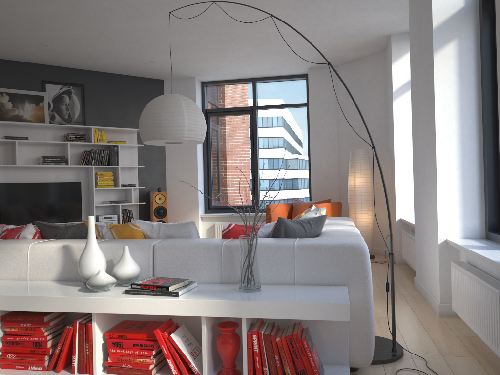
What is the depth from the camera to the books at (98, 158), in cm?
681.1
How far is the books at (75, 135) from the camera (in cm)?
665.8
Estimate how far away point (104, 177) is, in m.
6.89
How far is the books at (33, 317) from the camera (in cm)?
246.2
